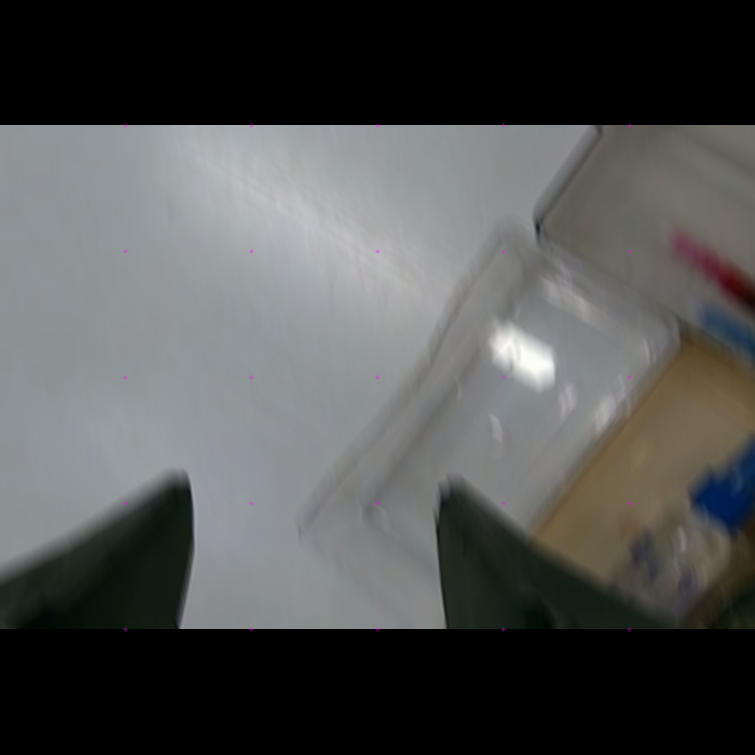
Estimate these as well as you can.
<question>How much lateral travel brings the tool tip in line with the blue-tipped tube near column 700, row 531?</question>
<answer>That's 15.7 cm to the right.</answer>
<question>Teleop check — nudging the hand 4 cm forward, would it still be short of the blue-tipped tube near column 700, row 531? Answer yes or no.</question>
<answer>Yes.</answer>
